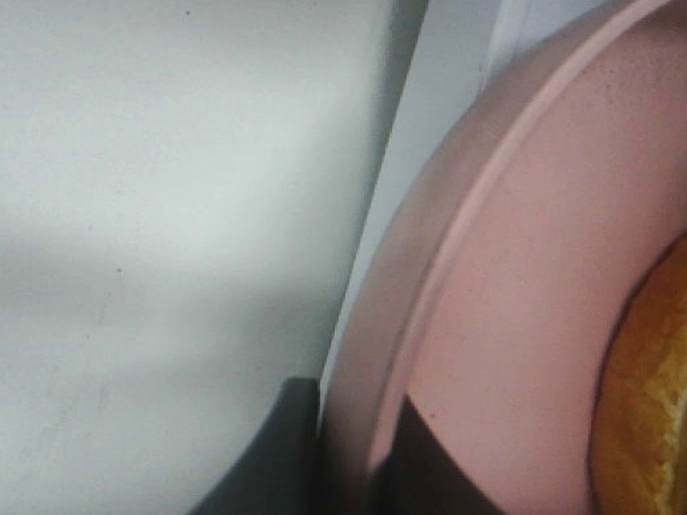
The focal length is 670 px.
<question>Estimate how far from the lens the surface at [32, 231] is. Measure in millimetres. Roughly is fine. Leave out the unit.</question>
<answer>146</answer>
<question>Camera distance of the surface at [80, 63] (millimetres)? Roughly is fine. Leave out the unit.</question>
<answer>147</answer>
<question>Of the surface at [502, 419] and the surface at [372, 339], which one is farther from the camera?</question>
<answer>surface at [502, 419]</answer>
